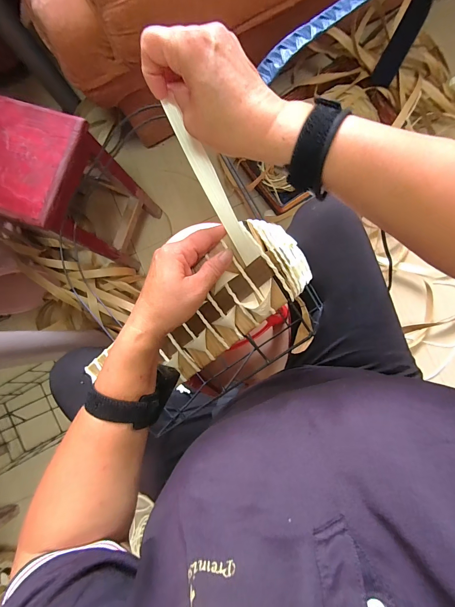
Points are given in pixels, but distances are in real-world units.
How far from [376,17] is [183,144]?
977 millimetres

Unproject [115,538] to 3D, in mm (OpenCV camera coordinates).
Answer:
(-108, 225, 282)

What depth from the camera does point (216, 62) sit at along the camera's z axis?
211 mm

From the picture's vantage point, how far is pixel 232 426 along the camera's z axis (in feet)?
0.949

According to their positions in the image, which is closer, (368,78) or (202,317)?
(202,317)

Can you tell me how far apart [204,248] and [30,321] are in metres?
1.065

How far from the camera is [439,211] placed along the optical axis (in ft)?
0.699

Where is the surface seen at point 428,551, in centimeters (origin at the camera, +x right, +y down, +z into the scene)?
(10.4, 12.9, 15.3)

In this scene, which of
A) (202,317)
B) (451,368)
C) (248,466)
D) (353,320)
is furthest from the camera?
(451,368)

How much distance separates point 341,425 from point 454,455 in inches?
2.86

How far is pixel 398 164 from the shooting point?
8.05 inches

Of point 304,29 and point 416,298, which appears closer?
point 304,29

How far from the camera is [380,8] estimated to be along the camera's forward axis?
820 millimetres

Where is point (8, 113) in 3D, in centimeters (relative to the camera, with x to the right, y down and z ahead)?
(-43.1, -37.4, 58.0)

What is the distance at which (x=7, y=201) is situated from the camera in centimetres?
56.0

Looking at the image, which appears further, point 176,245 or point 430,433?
point 176,245

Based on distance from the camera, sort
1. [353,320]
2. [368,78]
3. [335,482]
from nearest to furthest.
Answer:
1. [335,482]
2. [353,320]
3. [368,78]

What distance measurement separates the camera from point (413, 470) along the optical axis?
0.649ft

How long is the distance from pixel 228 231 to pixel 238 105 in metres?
0.117

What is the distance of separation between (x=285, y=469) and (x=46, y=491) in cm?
22.0

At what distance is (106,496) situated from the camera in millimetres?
278

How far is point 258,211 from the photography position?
3.108ft

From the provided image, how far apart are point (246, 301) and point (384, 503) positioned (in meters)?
0.213
